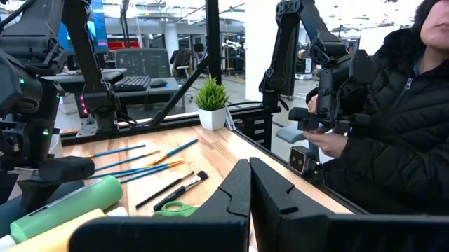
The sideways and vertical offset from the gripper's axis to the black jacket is 28.9cm to the right and 16.4cm down.
